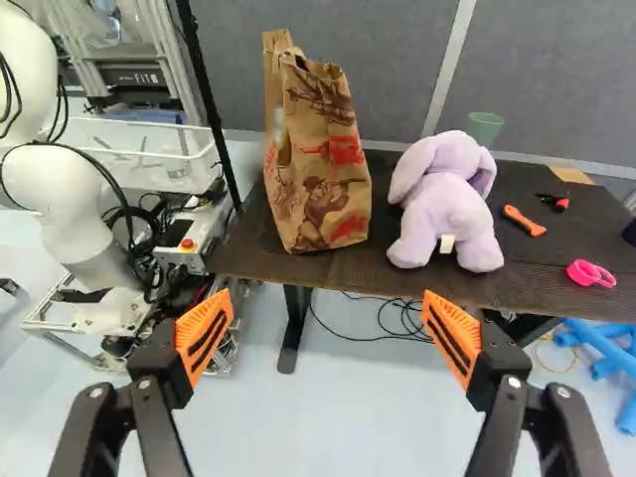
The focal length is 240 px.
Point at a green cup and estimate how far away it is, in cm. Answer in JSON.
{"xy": [485, 127], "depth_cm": 65.3}
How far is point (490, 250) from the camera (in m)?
0.45
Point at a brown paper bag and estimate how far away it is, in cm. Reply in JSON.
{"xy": [320, 163], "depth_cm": 36.3}
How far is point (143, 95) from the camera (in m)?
2.57
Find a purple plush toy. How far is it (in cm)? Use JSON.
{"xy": [447, 204], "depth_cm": 43.0}
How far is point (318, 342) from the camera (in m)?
1.02
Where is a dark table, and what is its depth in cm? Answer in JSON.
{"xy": [348, 266], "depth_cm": 49.7}
